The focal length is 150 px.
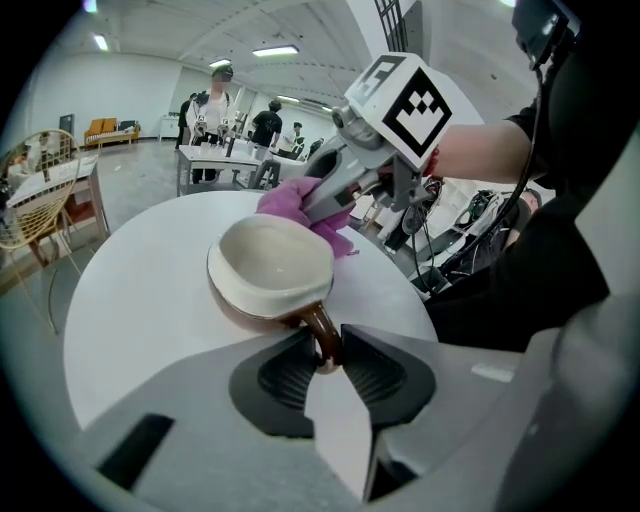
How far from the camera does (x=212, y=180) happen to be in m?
1.190

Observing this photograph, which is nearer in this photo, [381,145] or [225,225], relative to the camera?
[381,145]

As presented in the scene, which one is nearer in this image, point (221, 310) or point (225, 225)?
point (221, 310)

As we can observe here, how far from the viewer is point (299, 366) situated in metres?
0.085

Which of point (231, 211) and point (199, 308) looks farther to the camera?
point (231, 211)

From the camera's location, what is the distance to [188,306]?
108mm

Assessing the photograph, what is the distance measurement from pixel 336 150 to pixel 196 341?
0.227m

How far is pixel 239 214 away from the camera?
0.241 m

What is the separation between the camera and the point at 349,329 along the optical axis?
0.320 feet

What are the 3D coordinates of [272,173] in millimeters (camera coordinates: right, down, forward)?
(-345, -526, 893)

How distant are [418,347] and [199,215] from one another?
300 mm

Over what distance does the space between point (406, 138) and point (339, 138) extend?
0.286ft

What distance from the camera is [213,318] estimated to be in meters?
0.114

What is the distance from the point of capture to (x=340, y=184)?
131 millimetres

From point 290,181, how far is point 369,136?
92 millimetres

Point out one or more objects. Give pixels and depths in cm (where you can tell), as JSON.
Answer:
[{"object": "brown handle", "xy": [323, 332], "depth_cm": 10.1}, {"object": "mug", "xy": [271, 267]}]

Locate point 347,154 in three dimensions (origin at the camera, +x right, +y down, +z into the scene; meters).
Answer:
(0.022, -0.097, 0.131)

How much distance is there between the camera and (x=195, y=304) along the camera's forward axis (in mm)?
113
